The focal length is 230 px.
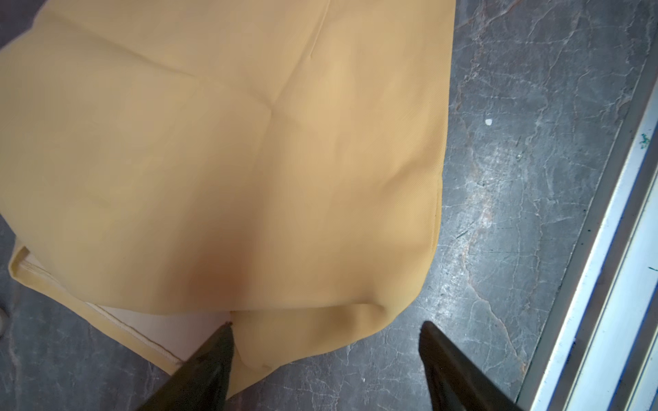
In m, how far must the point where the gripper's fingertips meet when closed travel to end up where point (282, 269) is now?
0.079

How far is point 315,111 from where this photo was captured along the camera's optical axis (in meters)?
0.183

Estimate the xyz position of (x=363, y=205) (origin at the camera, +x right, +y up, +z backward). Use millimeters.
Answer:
(27, -1, -172)

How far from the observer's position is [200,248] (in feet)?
0.607

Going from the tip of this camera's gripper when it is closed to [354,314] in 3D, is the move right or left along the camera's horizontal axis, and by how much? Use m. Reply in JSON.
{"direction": "right", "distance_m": 0.019}

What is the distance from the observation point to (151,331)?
21.3cm

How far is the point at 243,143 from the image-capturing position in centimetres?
19.6

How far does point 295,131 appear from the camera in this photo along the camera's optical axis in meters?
0.186

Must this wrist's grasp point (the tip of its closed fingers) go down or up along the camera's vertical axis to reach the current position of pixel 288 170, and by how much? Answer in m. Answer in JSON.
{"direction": "up", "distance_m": 0.076}

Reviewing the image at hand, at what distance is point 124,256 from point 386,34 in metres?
0.262

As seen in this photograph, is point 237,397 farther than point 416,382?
Yes

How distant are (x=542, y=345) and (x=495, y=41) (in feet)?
0.669

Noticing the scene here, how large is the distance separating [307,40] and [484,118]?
14.8cm

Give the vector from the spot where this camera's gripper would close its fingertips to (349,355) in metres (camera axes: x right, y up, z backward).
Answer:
(0.018, -0.061, -0.086)

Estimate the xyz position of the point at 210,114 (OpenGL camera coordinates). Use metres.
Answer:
(-0.102, 0.073, -0.203)

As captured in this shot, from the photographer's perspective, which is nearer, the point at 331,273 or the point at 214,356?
the point at 214,356

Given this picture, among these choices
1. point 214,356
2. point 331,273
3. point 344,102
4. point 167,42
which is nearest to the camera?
point 214,356

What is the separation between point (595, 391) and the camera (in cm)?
15.0

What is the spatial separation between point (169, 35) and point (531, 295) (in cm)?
36.0

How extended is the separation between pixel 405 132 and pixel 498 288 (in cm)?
12.5

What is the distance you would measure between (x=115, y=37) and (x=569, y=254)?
1.380ft

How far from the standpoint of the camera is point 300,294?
15.4 cm

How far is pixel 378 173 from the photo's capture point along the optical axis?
0.175m

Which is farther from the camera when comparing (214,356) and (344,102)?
(344,102)

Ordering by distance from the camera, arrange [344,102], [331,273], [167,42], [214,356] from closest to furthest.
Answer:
[214,356]
[331,273]
[344,102]
[167,42]

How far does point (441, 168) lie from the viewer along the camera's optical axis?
17.1cm

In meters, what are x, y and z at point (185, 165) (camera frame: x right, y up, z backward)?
(-0.122, 0.031, -0.200)
